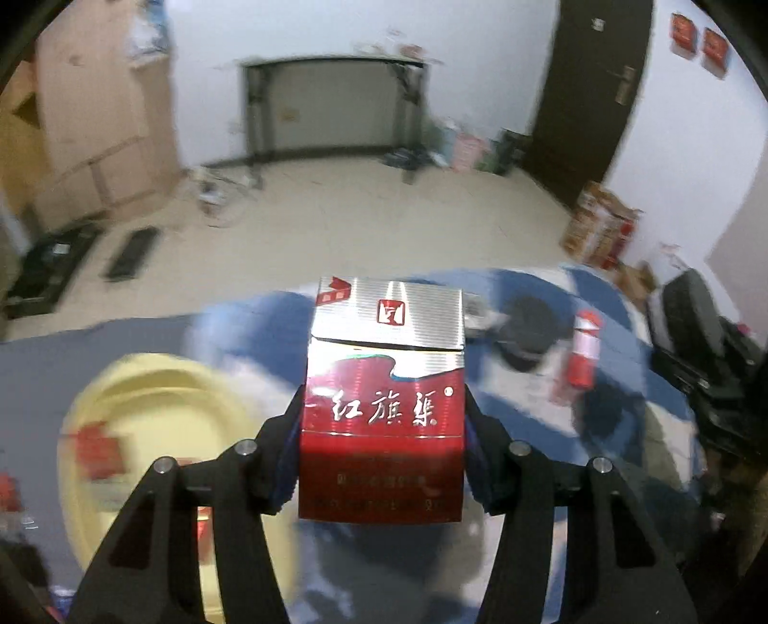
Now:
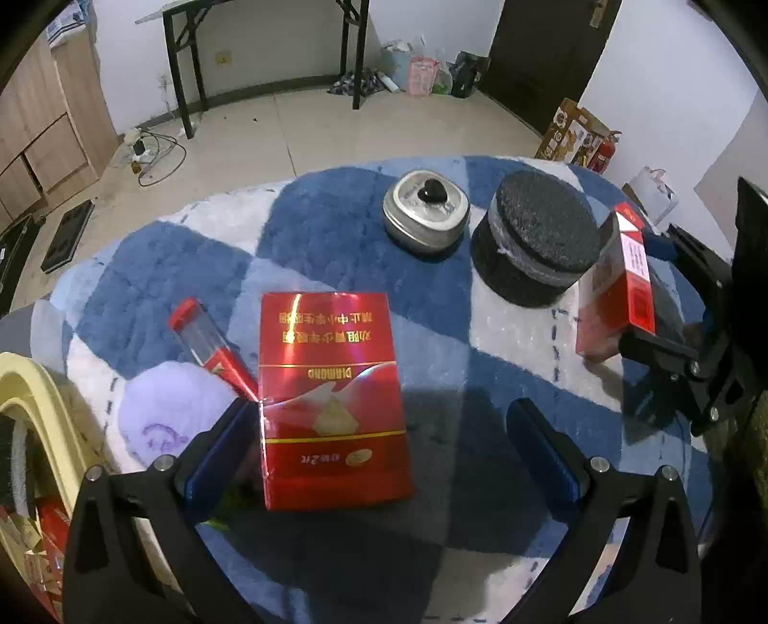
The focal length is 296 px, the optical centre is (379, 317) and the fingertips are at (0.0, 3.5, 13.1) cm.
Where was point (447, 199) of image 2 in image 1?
[479, 313]
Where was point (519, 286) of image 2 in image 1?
[513, 359]
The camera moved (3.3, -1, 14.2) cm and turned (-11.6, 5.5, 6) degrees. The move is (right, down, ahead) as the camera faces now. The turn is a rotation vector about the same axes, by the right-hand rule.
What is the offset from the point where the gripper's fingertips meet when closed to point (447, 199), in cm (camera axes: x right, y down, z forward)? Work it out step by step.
In image 1: (479, 313)
Lens distortion: too large to triangulate
Depth by eye ≈ 14.6 cm
Right of the camera ≈ 3.6 cm
Down from the camera ≈ -6.3 cm
Offset = (right, down, depth) − fingertips = (3.6, -6.3, 14.6) − (0.0, 3.5, 13.1) = (3.6, -9.8, 1.5) cm
Between the fingers? no
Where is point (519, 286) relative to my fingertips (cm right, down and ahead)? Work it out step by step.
In image 1: (513, 359)
Lens distortion: too large to triangulate
Depth by eye ≈ 14.4 cm
Right of the camera ≈ 7.4 cm
Down from the camera ≈ -1.7 cm
Offset = (right, down, depth) − fingertips = (7.4, -1.7, 14.4) − (0.0, 3.5, 13.1) = (7.4, -5.2, 1.3) cm
Between the fingers? no
